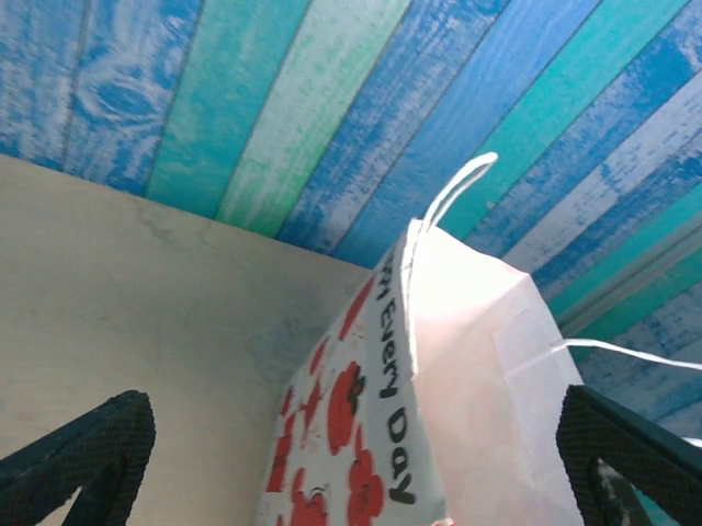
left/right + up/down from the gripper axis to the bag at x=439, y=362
7.7 cm to the right; 18.4 cm down
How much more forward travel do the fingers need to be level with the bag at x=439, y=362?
~23.7 cm
